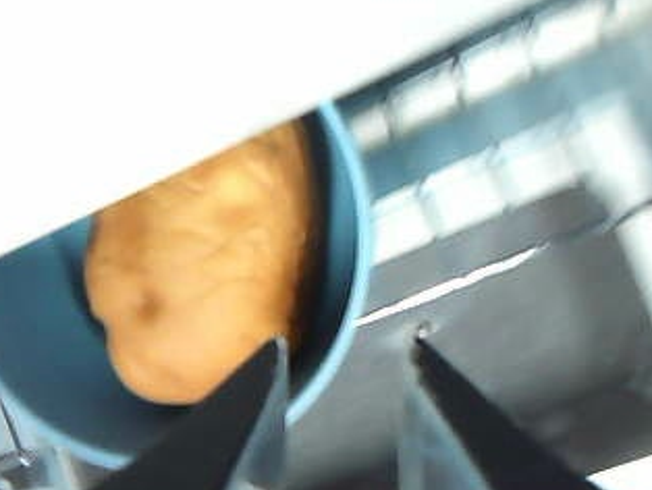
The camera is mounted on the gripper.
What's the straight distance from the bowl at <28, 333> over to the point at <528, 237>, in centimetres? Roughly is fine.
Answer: 18 centimetres
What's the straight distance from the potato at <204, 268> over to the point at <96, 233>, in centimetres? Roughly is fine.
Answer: 4 centimetres
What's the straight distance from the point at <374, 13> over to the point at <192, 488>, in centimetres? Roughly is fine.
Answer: 9 centimetres
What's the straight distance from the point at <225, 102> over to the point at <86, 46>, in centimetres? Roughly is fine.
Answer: 3 centimetres
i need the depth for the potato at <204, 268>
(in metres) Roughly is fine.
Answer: 0.24 metres
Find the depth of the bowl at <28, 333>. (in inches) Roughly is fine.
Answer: 10 inches
